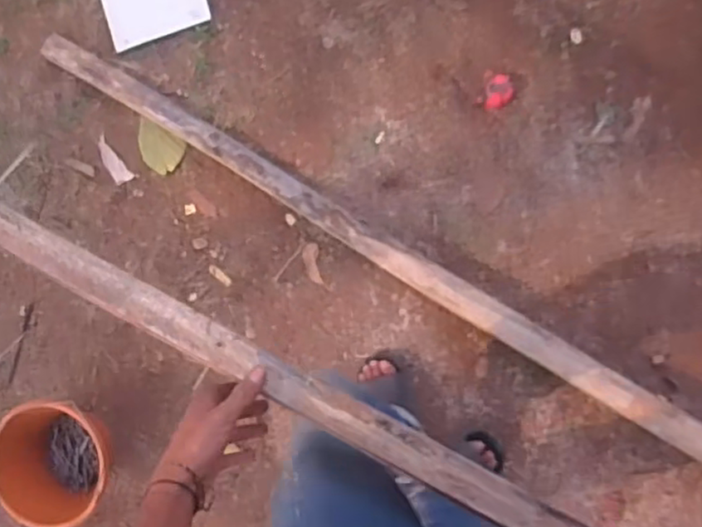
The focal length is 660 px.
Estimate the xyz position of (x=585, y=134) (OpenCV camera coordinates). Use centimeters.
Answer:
(43.0, -24.2, 140.3)

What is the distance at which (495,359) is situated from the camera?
136.9 centimetres

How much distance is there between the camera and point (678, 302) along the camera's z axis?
4.542 ft

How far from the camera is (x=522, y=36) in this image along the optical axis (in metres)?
1.431

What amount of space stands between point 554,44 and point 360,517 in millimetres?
1095

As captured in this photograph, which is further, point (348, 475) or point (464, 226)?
point (464, 226)

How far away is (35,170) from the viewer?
54.62 inches

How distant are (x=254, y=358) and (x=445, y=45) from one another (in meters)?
0.995

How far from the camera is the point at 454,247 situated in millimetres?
1399

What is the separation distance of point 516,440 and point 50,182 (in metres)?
1.116

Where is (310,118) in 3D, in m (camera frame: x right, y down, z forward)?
(-0.096, -0.303, 1.416)

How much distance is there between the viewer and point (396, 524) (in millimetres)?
658

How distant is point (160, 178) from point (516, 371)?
2.725ft

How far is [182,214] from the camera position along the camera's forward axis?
1397 millimetres

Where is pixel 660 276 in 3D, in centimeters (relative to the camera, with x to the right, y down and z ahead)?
(56.0, 3.1, 138.8)

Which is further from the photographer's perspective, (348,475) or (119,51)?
(119,51)

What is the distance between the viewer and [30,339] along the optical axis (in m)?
1.376

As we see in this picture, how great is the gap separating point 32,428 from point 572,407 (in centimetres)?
106.2

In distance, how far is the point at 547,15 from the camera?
1.431m

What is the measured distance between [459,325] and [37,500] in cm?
93.0

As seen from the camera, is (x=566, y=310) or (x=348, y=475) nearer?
(x=348, y=475)
